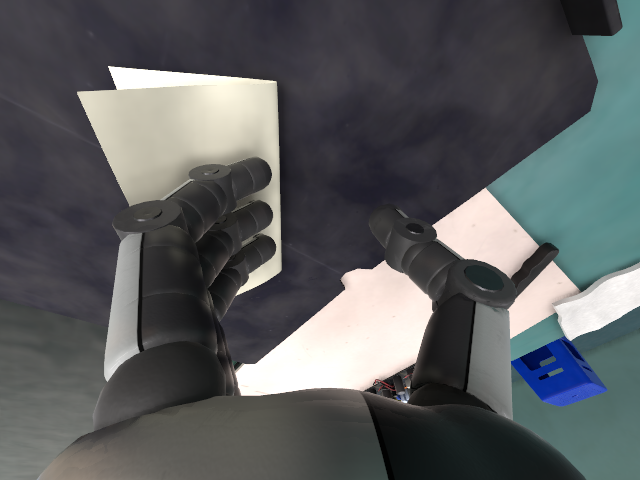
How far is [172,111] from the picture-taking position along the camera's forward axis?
0.296 ft

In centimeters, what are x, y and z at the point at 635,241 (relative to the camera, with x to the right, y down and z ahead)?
(28.2, 0.1, 22.0)

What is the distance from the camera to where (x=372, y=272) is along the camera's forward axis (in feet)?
0.699

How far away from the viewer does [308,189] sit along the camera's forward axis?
15.6cm

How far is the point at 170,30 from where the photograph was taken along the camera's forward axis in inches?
4.13

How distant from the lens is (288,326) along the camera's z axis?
0.808 ft

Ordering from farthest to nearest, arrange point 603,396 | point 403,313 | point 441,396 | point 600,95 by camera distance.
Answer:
point 603,396 → point 403,313 → point 600,95 → point 441,396

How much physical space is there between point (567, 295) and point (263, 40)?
35.1cm

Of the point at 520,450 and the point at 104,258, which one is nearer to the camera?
the point at 520,450

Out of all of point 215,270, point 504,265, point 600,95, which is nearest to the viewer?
point 215,270

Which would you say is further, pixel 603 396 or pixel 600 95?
pixel 603 396

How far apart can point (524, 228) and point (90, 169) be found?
30.2 centimetres

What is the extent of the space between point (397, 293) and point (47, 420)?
1.888 feet

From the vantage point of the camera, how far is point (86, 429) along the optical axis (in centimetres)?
42.4

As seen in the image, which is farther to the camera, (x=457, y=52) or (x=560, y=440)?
(x=560, y=440)

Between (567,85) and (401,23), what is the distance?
0.098 meters

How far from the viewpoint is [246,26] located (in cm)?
10.6

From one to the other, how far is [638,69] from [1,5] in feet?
0.990

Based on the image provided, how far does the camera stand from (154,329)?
43 millimetres

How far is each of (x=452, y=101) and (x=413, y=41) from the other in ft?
0.120

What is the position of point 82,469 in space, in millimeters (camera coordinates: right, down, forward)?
(-26, 25, 27)

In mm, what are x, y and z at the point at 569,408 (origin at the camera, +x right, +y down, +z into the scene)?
(2101, 1419, 2078)

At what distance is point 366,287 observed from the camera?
0.737 feet
